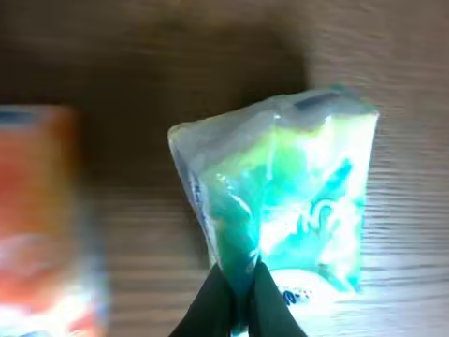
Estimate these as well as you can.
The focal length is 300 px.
What vertical correction in the tool frame aligns the tool tip with the small green-and-white packet at (301,187)? (Unit: m)
0.030 meters up
What's the approach-axis offset to the small green-and-white packet at (301,187) from the fingertips? (Unit: m)
0.005 meters
side-to-side offset of the small green-and-white packet at (301,187) from fingertips
(Unit: m)
0.018 meters to the right
